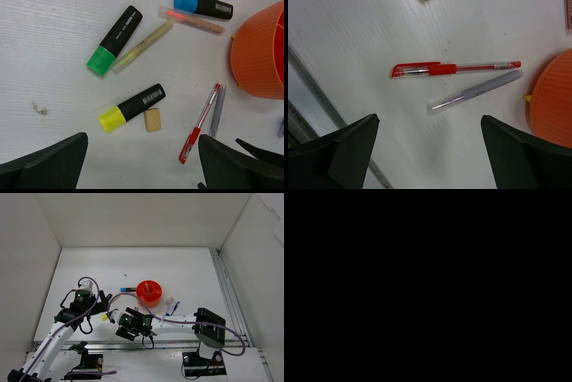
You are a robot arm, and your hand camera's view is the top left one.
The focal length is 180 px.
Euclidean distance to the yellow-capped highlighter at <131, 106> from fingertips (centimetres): 11.5
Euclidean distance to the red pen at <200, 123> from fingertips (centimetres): 18.7
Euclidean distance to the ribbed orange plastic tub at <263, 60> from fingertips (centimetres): 20.6
